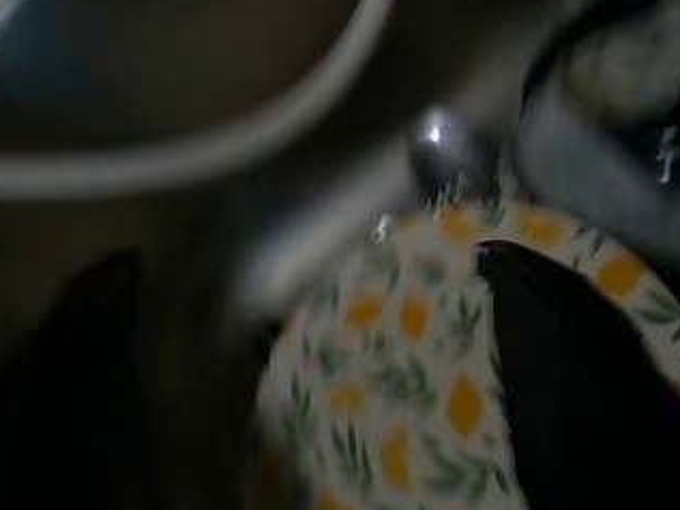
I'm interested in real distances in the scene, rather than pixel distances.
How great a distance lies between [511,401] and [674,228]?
0.23 metres

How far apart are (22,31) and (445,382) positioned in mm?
204

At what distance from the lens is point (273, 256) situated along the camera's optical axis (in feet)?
1.32

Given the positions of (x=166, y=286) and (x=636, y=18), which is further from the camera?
(x=166, y=286)

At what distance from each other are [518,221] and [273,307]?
0.415 ft

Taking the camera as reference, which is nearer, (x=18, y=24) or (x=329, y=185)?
(x=18, y=24)

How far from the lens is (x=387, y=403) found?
35.1 cm

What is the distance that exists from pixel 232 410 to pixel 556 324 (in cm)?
32.3

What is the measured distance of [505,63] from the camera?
1.235 feet

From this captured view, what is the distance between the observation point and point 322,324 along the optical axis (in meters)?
0.37

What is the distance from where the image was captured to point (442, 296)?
0.35 meters

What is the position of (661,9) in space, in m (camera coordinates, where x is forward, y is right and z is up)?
(0.305, 0.112, 0.087)

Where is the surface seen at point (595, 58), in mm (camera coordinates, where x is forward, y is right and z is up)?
(313, 91, 71)

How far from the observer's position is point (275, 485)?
0.36 meters

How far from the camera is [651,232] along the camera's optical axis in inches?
12.10

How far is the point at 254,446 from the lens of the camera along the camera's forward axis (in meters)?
0.37

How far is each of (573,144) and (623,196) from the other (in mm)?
24

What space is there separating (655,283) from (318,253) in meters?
0.15

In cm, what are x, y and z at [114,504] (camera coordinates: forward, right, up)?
(7.9, -2.0, -2.2)

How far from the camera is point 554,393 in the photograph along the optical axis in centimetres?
9.0

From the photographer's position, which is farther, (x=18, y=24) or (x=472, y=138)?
(x=472, y=138)
